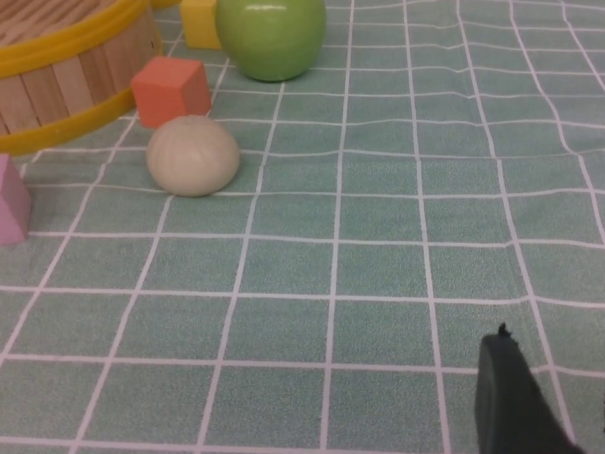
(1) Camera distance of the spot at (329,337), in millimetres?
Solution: I'd say 265 mm.
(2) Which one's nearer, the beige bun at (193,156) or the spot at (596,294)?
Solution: the spot at (596,294)
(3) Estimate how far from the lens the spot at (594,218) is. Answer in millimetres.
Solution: It's roughly 316 mm from the lens.
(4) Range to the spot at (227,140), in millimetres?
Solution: Approximately 338 mm.
